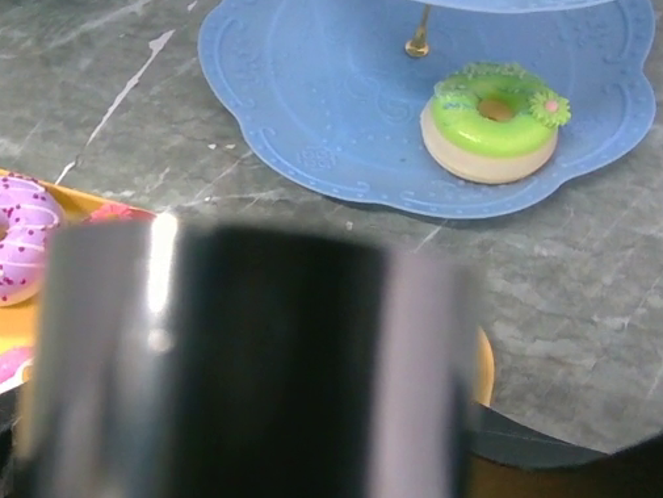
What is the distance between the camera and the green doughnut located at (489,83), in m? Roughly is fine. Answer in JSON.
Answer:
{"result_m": 0.30}
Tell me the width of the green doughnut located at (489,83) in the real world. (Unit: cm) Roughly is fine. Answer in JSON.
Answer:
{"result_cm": 7}
